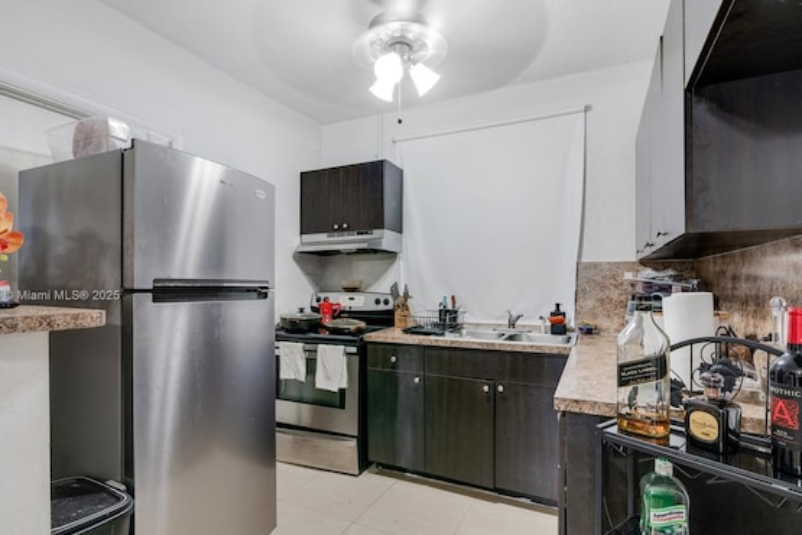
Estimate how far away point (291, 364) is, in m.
2.76
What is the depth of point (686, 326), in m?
1.30
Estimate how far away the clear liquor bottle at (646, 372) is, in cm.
97.5
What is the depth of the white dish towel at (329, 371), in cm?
266.4
